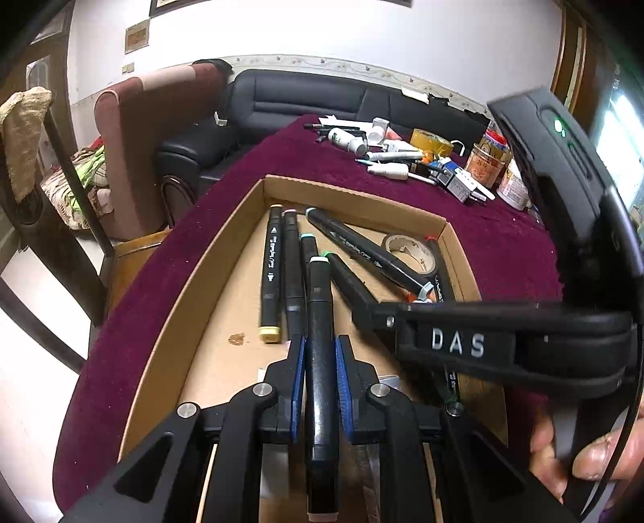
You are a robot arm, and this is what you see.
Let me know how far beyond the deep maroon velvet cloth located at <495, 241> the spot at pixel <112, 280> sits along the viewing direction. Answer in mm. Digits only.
161
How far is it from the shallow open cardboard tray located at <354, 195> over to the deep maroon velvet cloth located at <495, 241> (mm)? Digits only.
249
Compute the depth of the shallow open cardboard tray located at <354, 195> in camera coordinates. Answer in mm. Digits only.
236
